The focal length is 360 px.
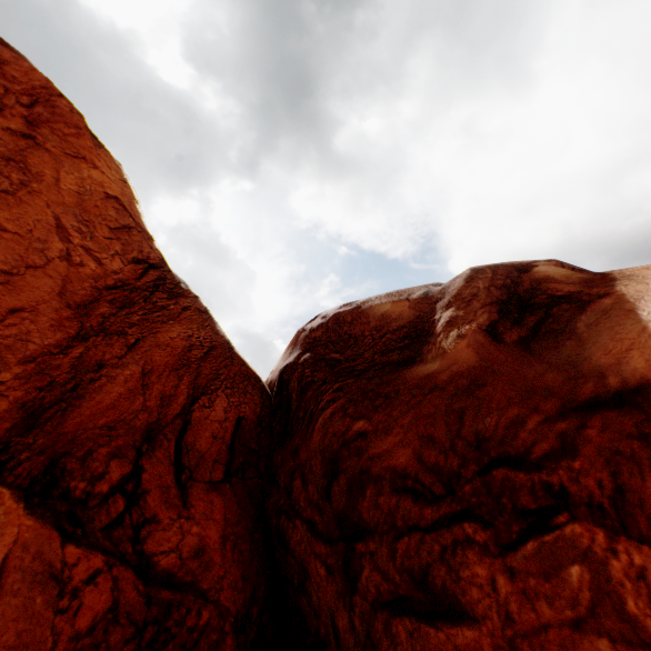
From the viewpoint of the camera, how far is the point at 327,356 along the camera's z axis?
1244 cm

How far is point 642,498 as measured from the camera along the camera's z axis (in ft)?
15.6

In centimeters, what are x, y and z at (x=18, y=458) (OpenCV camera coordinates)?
(-510, 222, 605)

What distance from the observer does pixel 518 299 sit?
873 cm

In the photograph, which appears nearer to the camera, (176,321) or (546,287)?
(546,287)

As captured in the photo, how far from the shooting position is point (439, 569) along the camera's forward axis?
19.8ft

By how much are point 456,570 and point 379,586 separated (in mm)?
1764

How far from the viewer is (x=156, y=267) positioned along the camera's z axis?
10825mm

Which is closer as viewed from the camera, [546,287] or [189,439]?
[546,287]

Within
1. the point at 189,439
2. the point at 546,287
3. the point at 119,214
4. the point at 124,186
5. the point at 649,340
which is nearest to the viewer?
the point at 649,340

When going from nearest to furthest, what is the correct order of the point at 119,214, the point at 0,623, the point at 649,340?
1. the point at 0,623
2. the point at 649,340
3. the point at 119,214

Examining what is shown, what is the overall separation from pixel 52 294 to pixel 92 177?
3868mm

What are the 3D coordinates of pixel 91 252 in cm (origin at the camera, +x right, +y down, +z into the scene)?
(-592, -183, 929)

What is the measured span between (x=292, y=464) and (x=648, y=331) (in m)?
8.87

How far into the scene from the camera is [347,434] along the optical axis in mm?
9069

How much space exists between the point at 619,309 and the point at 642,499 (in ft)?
12.5

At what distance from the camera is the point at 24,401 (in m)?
6.77

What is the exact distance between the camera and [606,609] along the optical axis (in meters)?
4.35

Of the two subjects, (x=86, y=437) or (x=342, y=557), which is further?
(x=342, y=557)

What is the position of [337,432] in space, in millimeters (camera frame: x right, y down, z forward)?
(322, 2861, 9359)

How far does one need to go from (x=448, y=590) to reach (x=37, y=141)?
1345 cm

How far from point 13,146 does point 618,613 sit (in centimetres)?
1441

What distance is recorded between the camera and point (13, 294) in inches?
305
